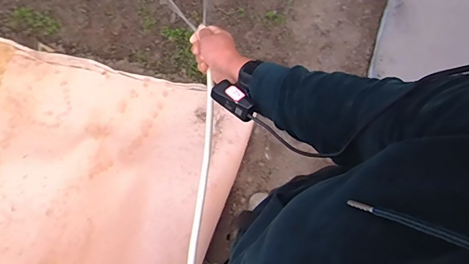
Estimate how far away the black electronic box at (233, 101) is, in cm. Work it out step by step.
Edge pixels: (214, 84), (253, 113)
True size ~ 7.1 cm
Apparent size = sqrt((253 - 214)**2 + (113 - 84)**2) = 49 px
Focal length ~ 380 px
Depth = focal length * true size / apparent size = 380 * 7.1 / 49 = 55.1 cm
